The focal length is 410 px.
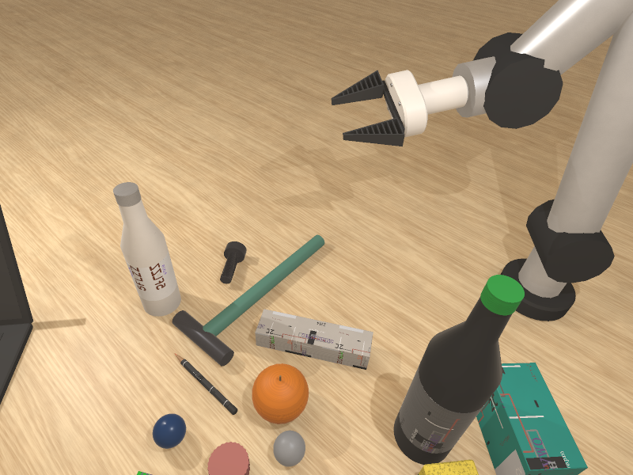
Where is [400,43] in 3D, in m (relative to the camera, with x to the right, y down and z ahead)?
(0.356, -0.822, 1.723)

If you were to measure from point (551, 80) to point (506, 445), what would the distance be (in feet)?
1.463

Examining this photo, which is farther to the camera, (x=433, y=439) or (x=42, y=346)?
(x=42, y=346)

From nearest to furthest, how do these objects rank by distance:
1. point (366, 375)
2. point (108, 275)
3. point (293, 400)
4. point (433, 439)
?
1. point (433, 439)
2. point (293, 400)
3. point (366, 375)
4. point (108, 275)

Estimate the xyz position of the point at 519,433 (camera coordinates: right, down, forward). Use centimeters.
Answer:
(23.4, 22.6, 47.0)

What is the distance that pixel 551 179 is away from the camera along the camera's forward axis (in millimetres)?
1015

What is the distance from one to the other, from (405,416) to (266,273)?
1.147 feet

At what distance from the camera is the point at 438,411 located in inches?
16.71

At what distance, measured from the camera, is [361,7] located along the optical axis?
2.107 meters

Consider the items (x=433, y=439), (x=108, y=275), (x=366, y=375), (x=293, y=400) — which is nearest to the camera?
(x=433, y=439)

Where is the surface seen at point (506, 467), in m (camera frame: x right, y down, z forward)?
(0.227, 0.276, 0.489)

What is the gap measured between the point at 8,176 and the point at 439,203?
964 mm

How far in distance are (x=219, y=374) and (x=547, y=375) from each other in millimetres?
490

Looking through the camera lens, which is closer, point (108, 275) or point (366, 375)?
point (366, 375)

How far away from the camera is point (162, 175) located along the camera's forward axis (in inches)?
36.96

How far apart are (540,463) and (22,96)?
4.846 feet

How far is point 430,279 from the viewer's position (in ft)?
2.449

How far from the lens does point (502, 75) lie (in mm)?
501

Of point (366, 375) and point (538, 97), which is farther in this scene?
point (366, 375)

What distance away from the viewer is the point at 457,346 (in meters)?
0.384

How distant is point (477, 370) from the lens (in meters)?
0.379

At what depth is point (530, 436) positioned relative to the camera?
0.468 m

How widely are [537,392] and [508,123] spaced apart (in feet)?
1.136
